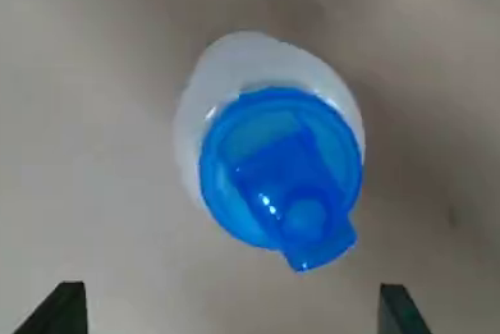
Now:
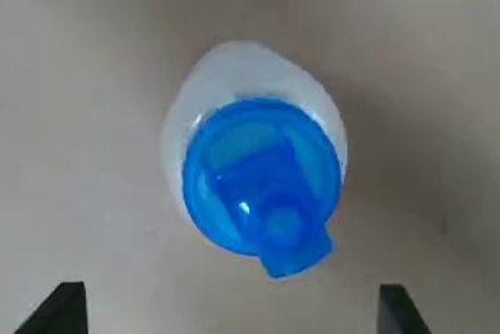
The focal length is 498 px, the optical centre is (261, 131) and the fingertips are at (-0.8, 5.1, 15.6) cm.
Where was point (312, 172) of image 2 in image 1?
[334, 161]
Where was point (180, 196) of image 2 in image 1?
[198, 190]
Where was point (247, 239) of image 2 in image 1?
[268, 233]
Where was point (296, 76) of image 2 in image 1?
[310, 63]
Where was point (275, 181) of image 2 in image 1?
[296, 172]
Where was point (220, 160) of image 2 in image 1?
[238, 151]
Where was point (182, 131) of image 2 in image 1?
[195, 123]
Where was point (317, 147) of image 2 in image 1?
[338, 136]
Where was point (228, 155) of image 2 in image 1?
[246, 146]
